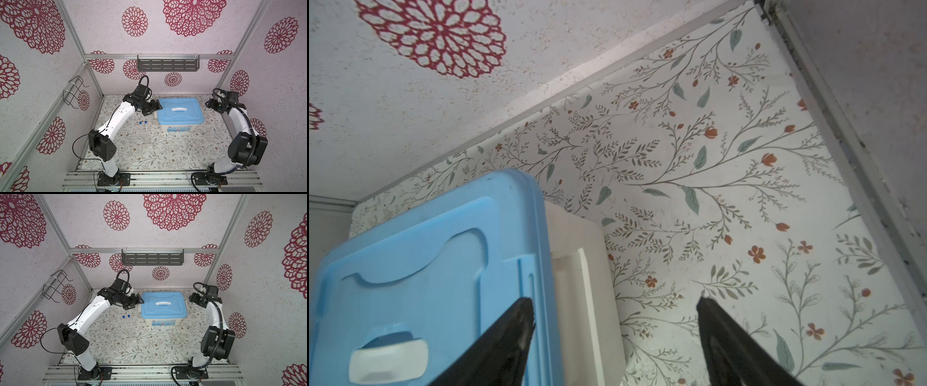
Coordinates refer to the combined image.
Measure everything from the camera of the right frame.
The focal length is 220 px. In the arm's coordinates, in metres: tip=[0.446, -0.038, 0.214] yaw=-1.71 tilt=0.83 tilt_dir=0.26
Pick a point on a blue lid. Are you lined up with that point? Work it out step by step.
Blue lid: at (425, 267)
Where the gripper would land if lowered vertically: (676, 272)
Gap right in the image ~ -0.183 m
Gap up in the image ~ 0.013 m
Image right, in the arm's axes = (cos(yaw), sin(yaw)) = (cos(-1.71), sin(-1.71)) = (-0.139, -0.990)
Image up, in the arm's axes = (-sin(yaw), cos(yaw)) = (0.990, -0.139)
Move = gap right * image right + gap up * image up = -0.183 * (-0.139, -0.990) + 0.013 * (0.990, -0.139) = (0.038, 0.179) m
New position = tip + move = (0.446, -0.038) + (0.038, 0.179) = (0.484, 0.141) m
Length of the move = sqrt(0.038**2 + 0.179**2) = 0.183 m
Lined up (within 0.02 m)? 0.183 >= 0.02, so no
